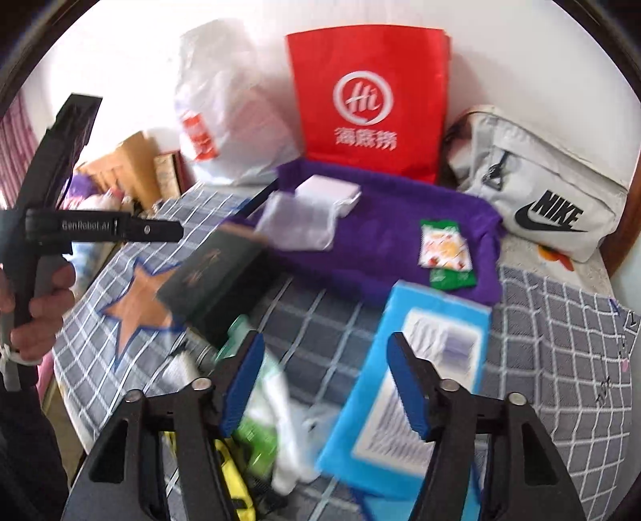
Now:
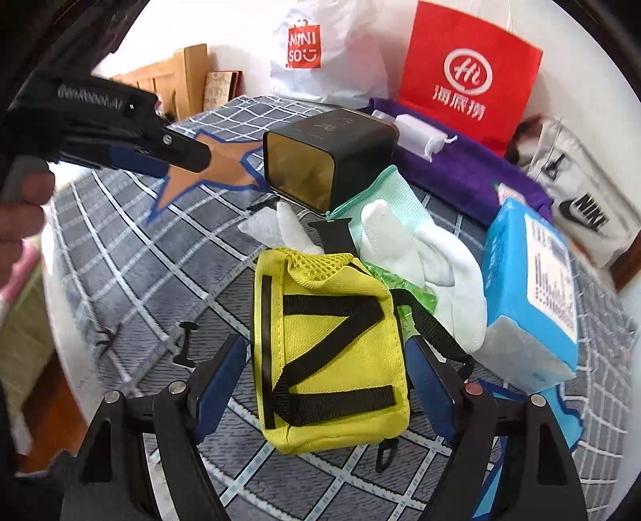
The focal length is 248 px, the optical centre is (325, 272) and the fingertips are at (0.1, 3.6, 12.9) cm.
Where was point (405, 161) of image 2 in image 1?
[292, 264]
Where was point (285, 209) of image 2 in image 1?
[184, 361]
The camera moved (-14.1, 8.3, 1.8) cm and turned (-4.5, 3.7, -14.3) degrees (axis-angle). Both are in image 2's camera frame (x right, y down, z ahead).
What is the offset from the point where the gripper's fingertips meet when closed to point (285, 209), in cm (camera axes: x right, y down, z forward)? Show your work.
In image 1: (184, 361)
Lens distortion: too large to triangulate
Depth by eye ~ 18.8 cm
Right of the camera ~ -3.2 cm
Down from the camera ~ -5.0 cm
Offset = (right, down, depth) - fingertips = (-3.2, -5.0, 18.8) - (0.1, 3.6, 12.9) = (-3.3, -8.6, 5.9) cm
Would the fingertips close on that exact spot? no
